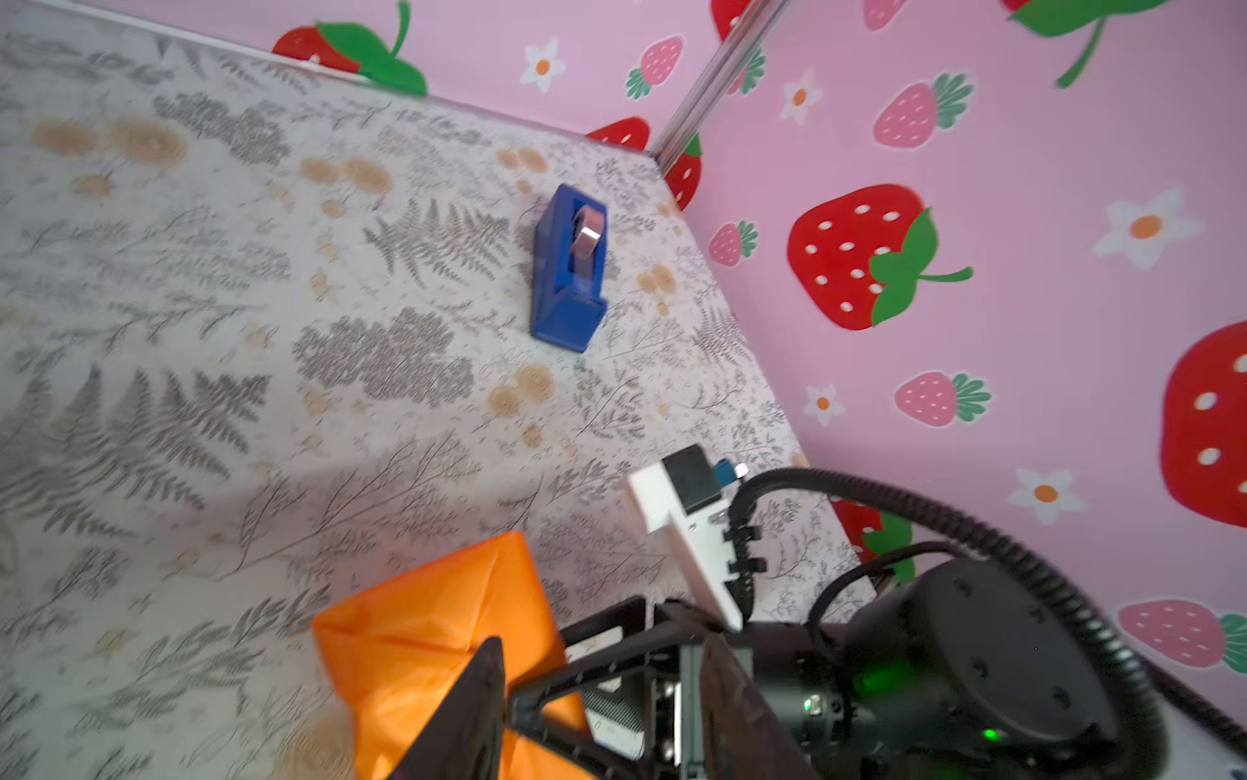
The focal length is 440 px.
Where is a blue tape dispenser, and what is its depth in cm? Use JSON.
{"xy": [569, 272], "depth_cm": 41.6}
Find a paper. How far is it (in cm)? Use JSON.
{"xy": [419, 628], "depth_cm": 17.0}
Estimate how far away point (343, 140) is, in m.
0.404
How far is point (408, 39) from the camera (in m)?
0.456
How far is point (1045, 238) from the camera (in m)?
0.434
